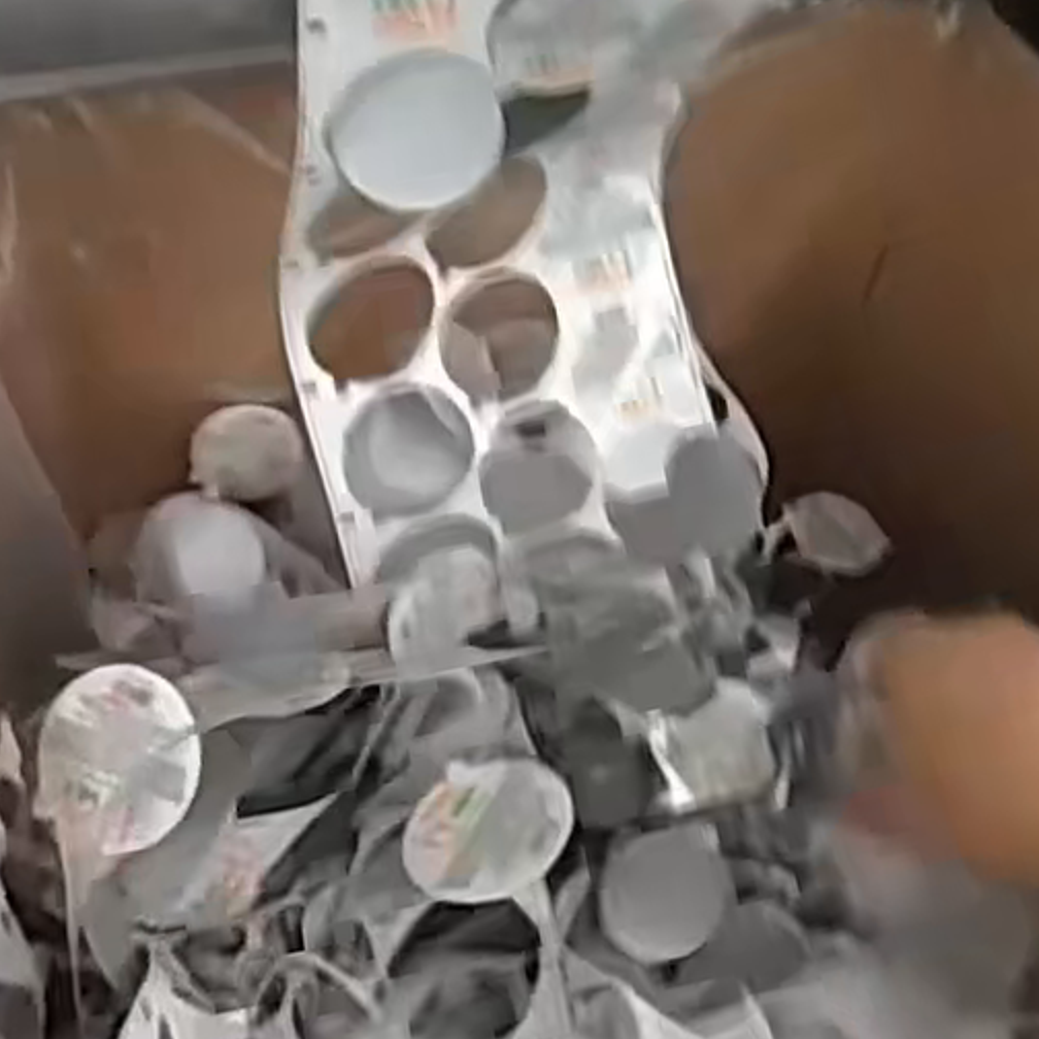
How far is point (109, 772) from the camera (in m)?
0.431
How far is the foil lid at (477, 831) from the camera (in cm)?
44.7
